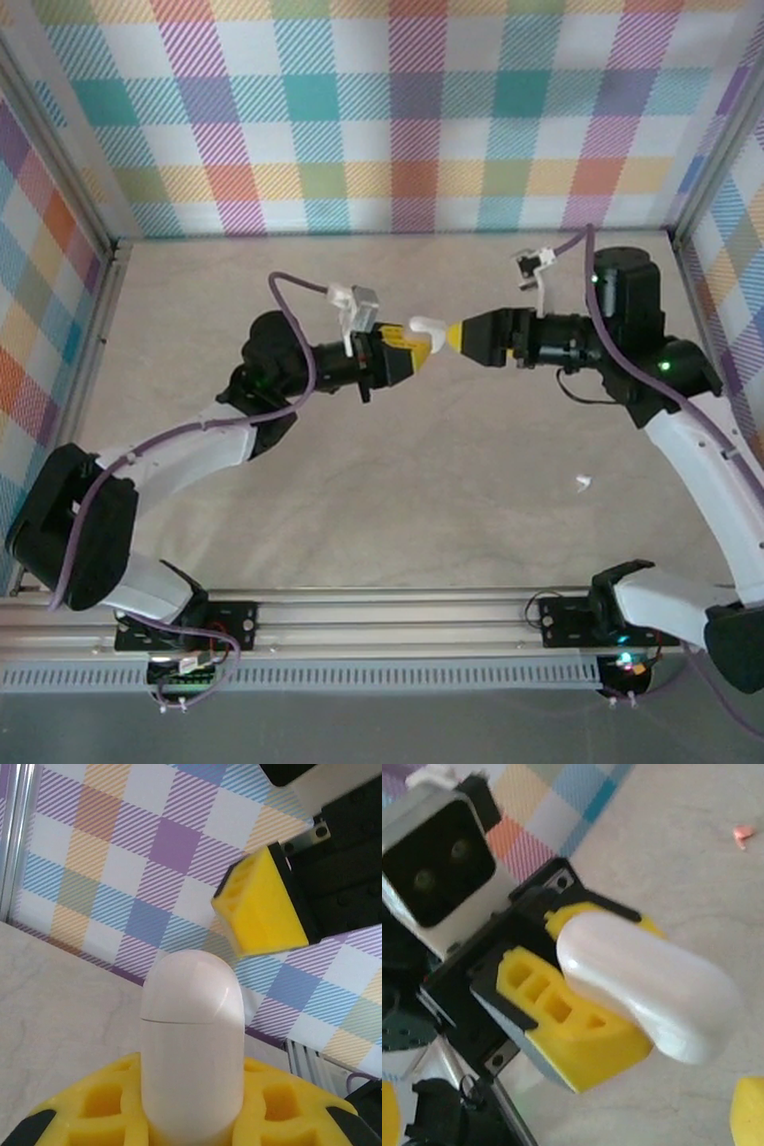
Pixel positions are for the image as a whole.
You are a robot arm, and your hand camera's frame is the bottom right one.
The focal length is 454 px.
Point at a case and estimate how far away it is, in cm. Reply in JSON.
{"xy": [648, 982], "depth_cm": 12.7}
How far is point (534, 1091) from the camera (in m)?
0.596
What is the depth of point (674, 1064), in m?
0.466
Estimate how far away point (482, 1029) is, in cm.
20.1
